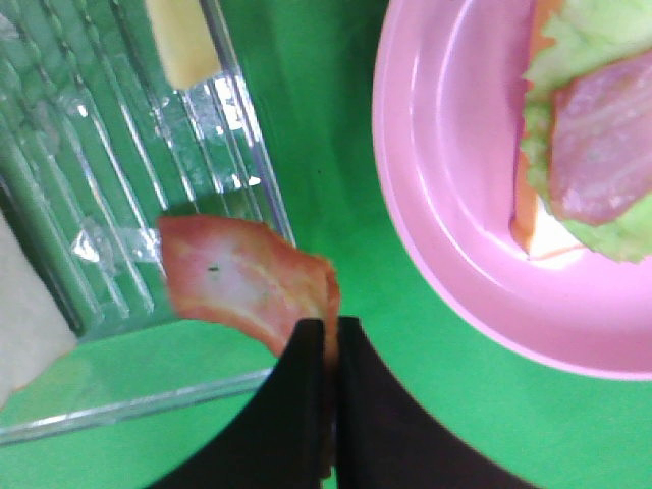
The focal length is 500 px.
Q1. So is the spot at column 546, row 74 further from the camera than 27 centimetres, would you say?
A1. no

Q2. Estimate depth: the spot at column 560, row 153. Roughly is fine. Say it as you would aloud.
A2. sixteen centimetres

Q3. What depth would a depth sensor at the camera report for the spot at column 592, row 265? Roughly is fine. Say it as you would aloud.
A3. twenty centimetres

